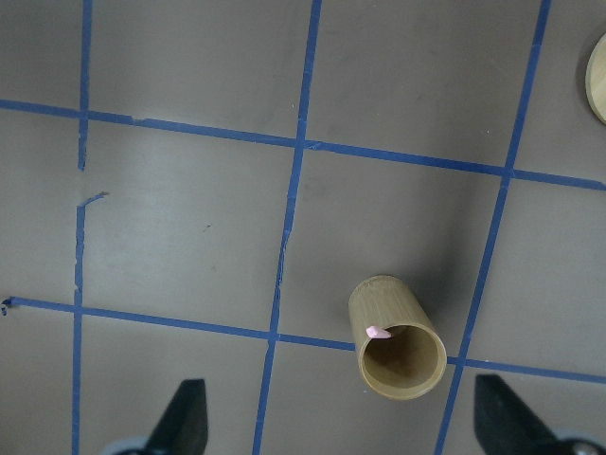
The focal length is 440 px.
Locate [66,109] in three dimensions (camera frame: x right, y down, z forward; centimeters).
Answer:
(-26.7, -13.2, 49.3)

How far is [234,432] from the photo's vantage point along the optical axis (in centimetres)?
58.0

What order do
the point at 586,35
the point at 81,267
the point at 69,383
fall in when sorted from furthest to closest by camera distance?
the point at 69,383 → the point at 81,267 → the point at 586,35

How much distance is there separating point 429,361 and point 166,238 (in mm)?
324

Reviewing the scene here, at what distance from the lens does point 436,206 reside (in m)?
0.506

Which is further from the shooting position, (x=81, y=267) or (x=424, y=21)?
(x=81, y=267)

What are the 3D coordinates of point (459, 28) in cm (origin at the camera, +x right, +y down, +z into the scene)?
(16.3, -20.9, 46.2)

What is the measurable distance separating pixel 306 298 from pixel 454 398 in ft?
0.761

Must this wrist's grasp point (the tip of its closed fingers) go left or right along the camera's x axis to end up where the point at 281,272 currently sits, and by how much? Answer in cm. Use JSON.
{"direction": "left", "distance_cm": 4.0}

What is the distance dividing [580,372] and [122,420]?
0.591m

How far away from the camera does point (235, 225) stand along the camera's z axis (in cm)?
51.7

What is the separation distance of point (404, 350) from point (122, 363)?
353 mm

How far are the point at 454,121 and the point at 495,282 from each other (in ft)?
0.642

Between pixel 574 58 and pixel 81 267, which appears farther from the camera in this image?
pixel 81 267

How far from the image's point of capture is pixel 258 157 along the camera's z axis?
49.9 cm

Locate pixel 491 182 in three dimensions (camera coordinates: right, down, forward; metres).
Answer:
(0.211, -0.051, 0.498)

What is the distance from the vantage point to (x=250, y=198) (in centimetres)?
50.9

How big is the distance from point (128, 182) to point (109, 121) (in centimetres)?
7.0

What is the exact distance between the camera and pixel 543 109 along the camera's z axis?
0.479 m

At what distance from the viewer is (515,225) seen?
508 mm

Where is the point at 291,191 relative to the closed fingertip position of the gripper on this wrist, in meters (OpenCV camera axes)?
(-0.028, -0.100, 0.346)

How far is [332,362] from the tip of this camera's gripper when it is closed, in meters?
0.409

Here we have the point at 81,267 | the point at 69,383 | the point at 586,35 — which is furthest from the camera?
the point at 69,383

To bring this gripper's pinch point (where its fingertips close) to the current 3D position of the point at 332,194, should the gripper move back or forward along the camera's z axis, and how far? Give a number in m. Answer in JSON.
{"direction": "forward", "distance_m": 0.346}

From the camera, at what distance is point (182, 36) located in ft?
1.549

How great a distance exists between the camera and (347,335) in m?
0.544

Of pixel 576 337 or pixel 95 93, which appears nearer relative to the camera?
pixel 95 93
